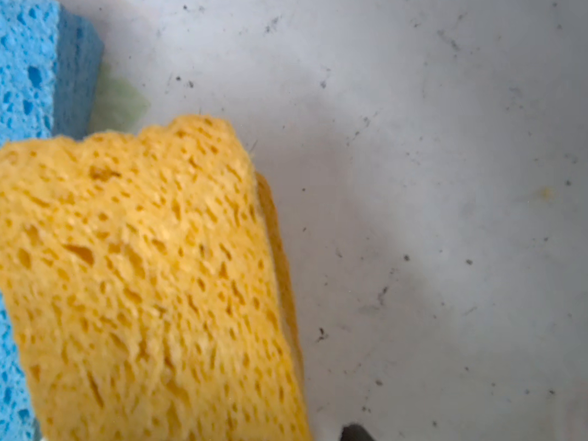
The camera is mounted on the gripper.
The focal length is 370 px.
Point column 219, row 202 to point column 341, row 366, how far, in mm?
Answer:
Close to 95 mm.
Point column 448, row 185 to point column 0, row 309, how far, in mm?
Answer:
Close to 153 mm.
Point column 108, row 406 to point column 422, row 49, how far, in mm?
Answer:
Close to 148 mm.
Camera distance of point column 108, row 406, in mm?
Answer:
Depth: 63 mm.
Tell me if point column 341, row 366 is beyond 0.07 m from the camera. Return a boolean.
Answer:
true
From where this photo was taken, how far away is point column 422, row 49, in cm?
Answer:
It's 14.9 cm away.
